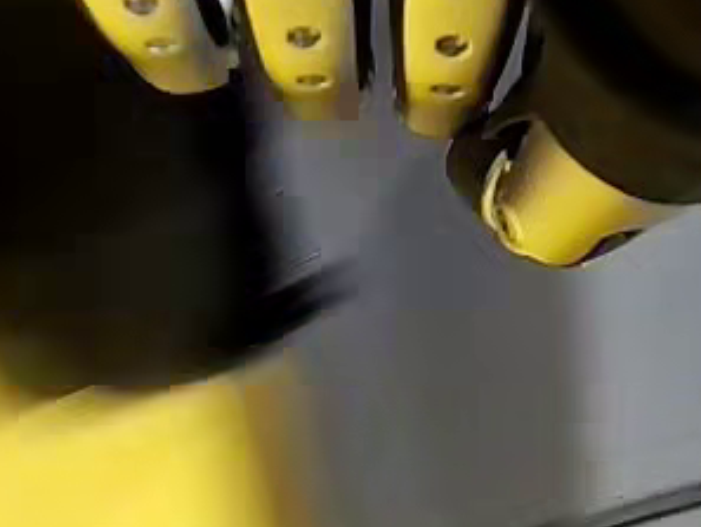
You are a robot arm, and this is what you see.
Question: Could you estimate how far the spot at (97, 17) is from the camera, in cm? Leave out the unit.
Answer: 10.5

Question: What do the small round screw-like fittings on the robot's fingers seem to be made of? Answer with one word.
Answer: Metal

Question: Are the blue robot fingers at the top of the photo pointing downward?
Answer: The fingers at the top do point downward, but they are yellow and black, not blue.

Question: Quick one: depth of the spot at (364, 72), in cm? Leave out the unit.
Answer: 11.2

Question: Pick the nearer of the spot seen at (93, 244) and the spot at (673, 485).
Answer: spot seen at (93, 244)

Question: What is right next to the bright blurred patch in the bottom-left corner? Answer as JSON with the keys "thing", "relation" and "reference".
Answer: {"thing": "large dark blurred shape", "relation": "next to", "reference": "bright blurred patch"}

